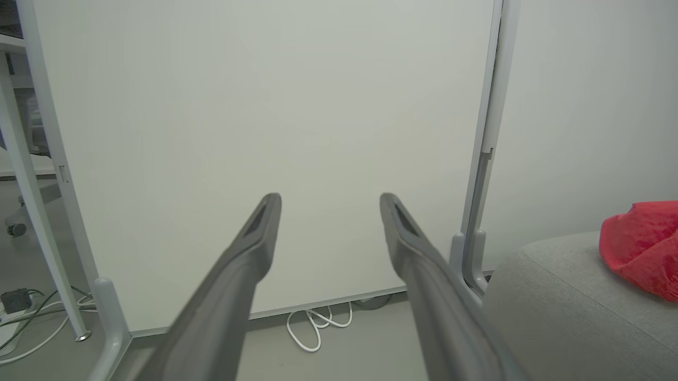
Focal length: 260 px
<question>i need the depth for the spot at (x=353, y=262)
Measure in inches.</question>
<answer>roughly 29.2 inches</answer>
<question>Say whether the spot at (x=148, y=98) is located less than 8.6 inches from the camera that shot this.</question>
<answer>no</answer>
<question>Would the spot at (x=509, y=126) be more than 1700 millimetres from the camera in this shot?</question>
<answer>no</answer>
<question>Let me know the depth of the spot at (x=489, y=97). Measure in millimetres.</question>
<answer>roughly 713 millimetres</answer>
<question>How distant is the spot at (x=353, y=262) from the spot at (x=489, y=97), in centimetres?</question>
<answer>roughly 60.3 centimetres</answer>
